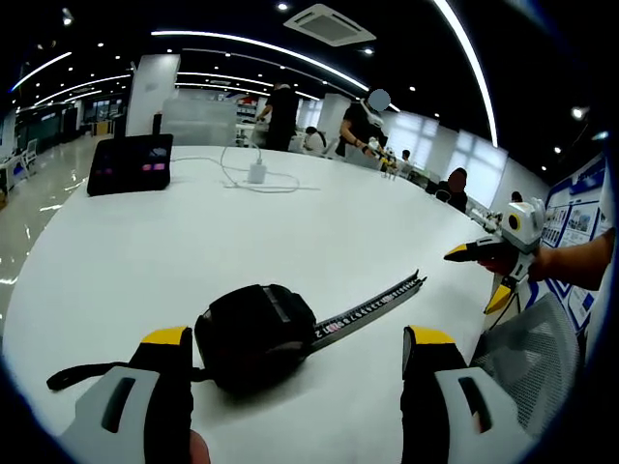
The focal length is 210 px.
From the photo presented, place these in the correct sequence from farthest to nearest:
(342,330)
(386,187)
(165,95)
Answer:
(165,95)
(386,187)
(342,330)

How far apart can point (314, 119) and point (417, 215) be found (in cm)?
618.4

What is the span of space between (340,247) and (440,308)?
0.213 m

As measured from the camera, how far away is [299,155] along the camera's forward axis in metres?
1.182

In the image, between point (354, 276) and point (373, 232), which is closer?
point (354, 276)

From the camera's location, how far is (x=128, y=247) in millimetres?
216

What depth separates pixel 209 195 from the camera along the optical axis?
417 millimetres

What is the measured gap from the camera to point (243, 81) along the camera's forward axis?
465.3cm

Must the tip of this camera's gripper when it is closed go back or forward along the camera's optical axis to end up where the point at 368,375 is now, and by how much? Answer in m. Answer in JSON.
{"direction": "forward", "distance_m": 0.048}

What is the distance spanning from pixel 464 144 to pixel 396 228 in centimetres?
516.8

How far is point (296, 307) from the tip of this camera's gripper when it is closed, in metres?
0.017

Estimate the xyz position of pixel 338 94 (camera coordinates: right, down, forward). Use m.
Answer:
(1.102, -4.364, 5.230)

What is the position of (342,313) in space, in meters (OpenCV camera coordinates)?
(0.045, 0.091, 0.221)

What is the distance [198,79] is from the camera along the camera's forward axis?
4039 mm

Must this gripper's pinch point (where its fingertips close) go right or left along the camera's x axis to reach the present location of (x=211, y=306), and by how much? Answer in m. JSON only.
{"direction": "left", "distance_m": 0.060}

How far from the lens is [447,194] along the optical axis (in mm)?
1312

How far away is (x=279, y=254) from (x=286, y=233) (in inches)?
2.65

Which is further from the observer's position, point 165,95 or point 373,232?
point 165,95

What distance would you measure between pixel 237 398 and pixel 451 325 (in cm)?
31.3

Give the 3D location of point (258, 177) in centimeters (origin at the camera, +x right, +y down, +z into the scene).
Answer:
(-12.2, -15.6, 53.5)

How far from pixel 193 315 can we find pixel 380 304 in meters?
0.222

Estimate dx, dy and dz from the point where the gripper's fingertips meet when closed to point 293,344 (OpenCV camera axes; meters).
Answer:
(-0.010, 0.010, 0.000)

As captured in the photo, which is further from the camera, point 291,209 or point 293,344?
point 291,209

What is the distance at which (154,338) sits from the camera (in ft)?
0.244

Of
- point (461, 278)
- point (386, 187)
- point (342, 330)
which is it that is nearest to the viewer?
point (342, 330)

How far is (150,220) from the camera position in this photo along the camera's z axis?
28.3 centimetres

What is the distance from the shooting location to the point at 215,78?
13.967 feet
